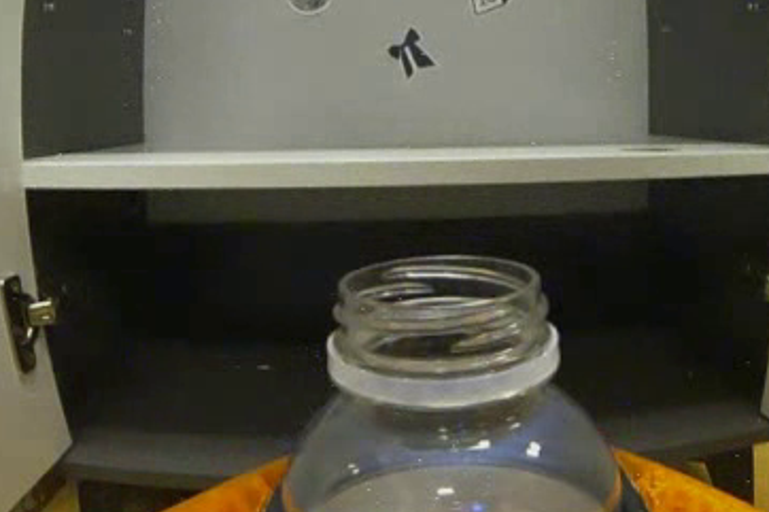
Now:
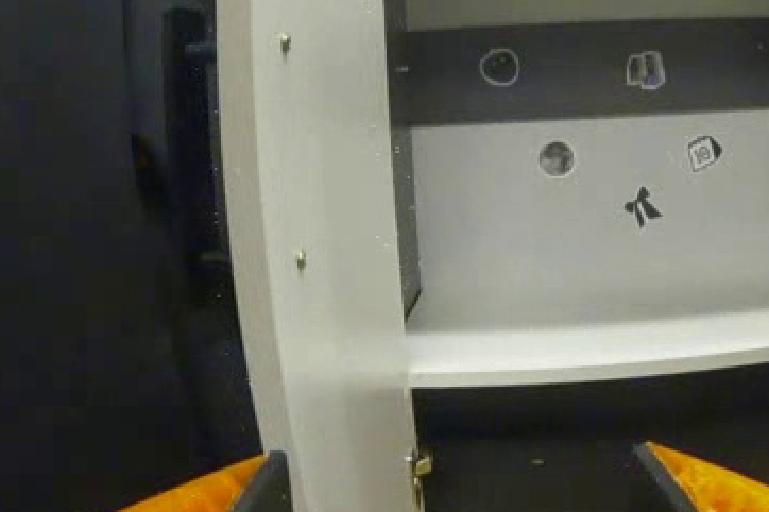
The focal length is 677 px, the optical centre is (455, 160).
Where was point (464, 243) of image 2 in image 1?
[194, 85]
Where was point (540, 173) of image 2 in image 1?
[289, 7]
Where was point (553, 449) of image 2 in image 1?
[288, 349]
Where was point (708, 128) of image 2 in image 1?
out of view
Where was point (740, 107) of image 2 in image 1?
out of view
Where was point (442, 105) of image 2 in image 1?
out of view
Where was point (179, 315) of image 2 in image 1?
out of view
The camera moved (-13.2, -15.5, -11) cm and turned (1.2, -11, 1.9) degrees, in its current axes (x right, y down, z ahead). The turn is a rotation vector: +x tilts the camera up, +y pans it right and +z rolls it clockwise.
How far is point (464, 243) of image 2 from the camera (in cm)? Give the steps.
Same point in image 1: (194, 85)
Lens distortion: too large to triangulate
Depth by eye ~ 73.4 cm
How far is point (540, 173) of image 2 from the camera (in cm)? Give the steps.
Same point in image 1: (289, 7)
Lens distortion: too large to triangulate
Depth by eye ~ 72.4 cm
